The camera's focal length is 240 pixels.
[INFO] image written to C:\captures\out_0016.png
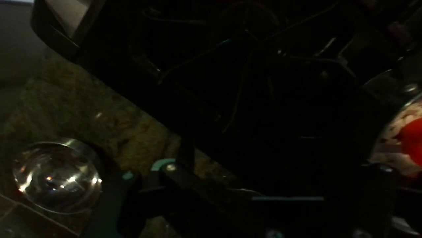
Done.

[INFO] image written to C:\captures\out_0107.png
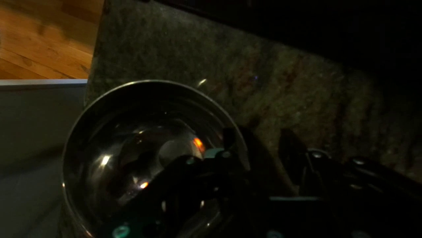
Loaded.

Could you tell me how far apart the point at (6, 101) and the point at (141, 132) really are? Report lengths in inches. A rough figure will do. 22
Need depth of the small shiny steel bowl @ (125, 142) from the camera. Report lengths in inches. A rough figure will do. 8
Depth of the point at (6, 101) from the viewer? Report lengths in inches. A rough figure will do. 23
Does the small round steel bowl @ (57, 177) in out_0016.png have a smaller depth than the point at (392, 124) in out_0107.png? no
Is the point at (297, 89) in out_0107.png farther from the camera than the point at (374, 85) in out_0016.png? no
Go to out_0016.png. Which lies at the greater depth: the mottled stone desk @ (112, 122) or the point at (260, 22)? mottled stone desk @ (112, 122)
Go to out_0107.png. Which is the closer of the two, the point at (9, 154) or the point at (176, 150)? point at (176, 150)
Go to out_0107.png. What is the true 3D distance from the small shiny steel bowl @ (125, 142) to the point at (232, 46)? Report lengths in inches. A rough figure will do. 5
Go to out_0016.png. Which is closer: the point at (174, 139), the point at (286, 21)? point at (286, 21)
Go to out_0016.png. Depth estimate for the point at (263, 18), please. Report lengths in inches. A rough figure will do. 11
